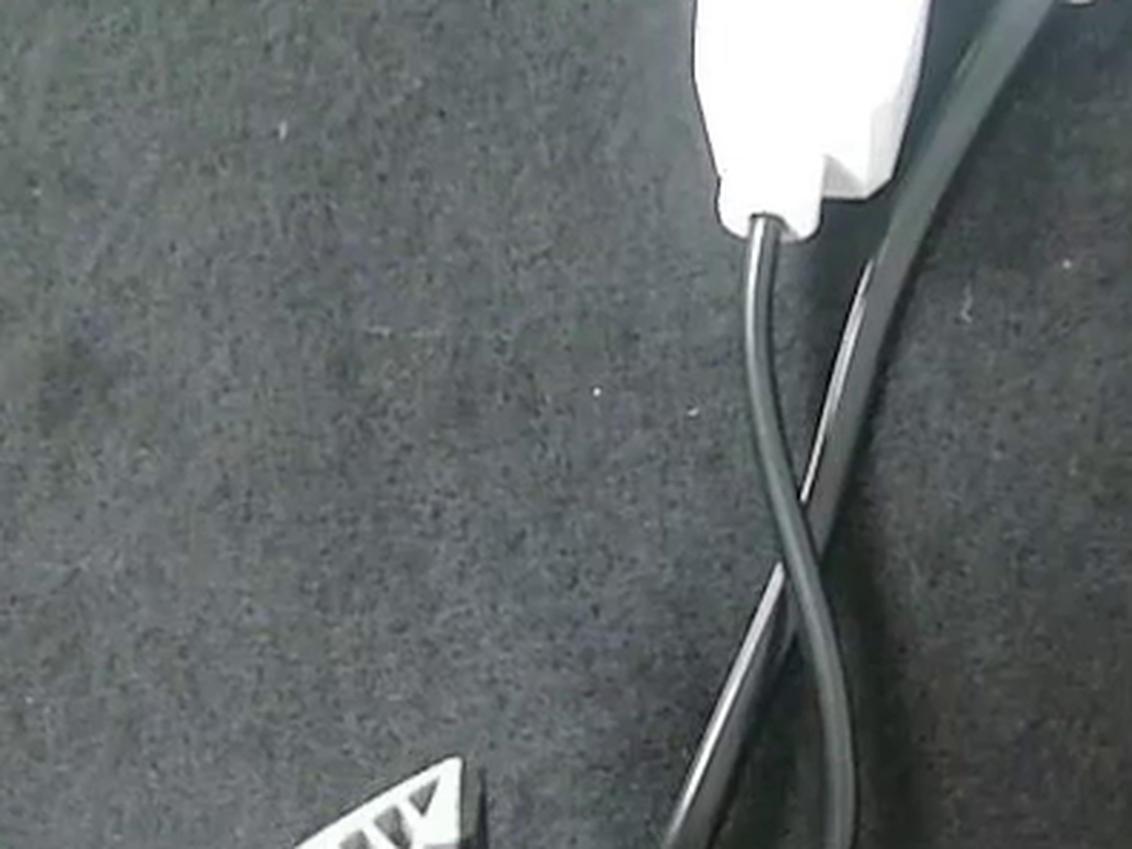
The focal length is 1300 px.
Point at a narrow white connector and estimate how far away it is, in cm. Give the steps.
Position in the image: (813, 15)
Edges: (698, 82), (916, 82)
Size in the image = 916 - 698 = 218 px
Actual size ≈ 2.1 cm
Depth = focal length · actual size / size in the image = 1300 · 2.1 / 218 = 12.5 cm
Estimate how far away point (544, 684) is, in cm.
14.9
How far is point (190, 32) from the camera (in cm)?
17.5
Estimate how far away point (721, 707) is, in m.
0.140
